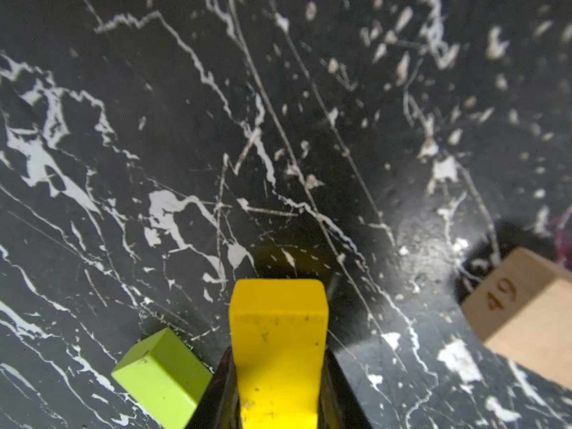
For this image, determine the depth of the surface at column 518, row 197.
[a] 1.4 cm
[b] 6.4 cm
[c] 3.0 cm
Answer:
[b] 6.4 cm
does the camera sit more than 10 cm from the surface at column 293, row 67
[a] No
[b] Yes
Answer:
[a] No
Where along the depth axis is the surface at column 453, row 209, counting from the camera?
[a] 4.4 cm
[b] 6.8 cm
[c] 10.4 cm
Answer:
[b] 6.8 cm
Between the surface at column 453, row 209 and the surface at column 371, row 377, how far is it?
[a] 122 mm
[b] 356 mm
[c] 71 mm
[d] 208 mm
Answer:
[c] 71 mm
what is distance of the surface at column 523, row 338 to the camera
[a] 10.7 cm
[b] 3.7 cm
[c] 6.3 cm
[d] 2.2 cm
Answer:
[c] 6.3 cm
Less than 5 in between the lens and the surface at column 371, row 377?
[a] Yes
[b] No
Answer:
[a] Yes
